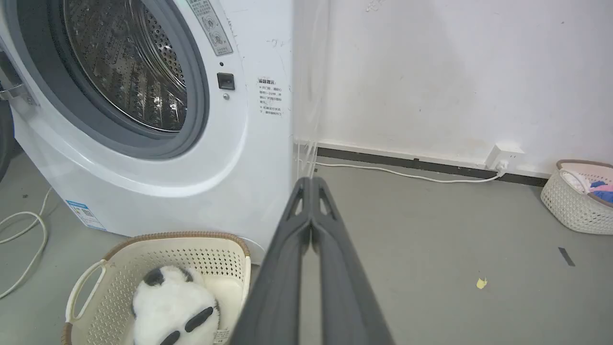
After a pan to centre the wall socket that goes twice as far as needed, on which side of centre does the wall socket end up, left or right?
Left.

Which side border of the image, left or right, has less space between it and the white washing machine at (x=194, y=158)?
Left.

